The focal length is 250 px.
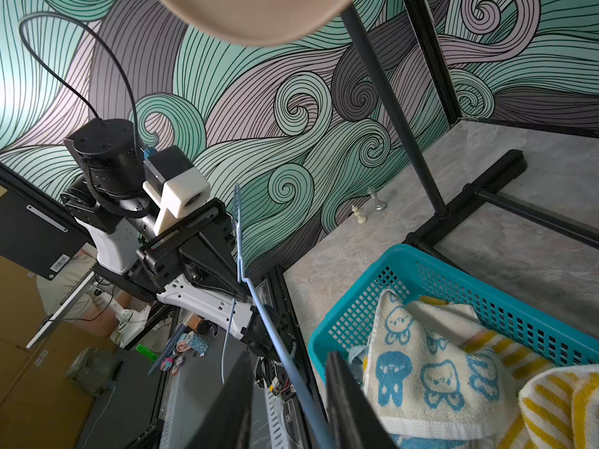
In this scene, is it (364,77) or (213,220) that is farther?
(364,77)

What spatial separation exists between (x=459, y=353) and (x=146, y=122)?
2.377ft

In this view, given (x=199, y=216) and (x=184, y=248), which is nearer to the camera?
(x=184, y=248)

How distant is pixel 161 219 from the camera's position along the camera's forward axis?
23.8 centimetres

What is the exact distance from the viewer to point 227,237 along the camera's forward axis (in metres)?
0.28

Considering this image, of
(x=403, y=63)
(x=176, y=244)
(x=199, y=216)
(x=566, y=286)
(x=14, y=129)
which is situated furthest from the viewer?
(x=403, y=63)

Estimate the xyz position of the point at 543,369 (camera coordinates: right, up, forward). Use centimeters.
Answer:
(29.0, -16.3, 32.1)

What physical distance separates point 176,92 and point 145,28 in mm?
123

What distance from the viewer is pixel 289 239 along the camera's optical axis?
85.8cm

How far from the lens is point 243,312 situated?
0.54 meters

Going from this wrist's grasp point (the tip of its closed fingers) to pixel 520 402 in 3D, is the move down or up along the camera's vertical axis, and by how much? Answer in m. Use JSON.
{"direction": "down", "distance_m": 0.109}

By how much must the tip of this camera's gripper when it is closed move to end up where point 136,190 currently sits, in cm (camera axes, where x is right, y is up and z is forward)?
(-17.1, 8.4, 16.6)

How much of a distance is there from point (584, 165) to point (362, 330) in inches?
19.55

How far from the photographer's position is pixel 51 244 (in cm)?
64.5

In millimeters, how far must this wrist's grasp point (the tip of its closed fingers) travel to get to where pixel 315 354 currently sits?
399

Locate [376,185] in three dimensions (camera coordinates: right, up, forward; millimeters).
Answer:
(260, 123, 879)

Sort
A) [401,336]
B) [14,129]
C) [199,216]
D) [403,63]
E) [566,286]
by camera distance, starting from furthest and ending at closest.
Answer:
[403,63] > [14,129] > [566,286] > [401,336] > [199,216]

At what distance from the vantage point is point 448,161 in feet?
2.34

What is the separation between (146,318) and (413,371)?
1.29 meters

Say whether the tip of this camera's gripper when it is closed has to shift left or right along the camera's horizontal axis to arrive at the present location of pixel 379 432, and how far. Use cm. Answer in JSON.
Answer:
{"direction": "right", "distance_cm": 2.4}

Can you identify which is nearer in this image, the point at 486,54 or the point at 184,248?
the point at 184,248

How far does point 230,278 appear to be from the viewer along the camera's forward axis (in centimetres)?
25.0

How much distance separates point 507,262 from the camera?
470 mm

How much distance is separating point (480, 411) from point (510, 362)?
0.12 m

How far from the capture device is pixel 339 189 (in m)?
0.84

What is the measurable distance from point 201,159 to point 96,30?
0.31 metres

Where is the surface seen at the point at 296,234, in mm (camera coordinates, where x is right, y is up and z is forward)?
(-12, -30, 857)
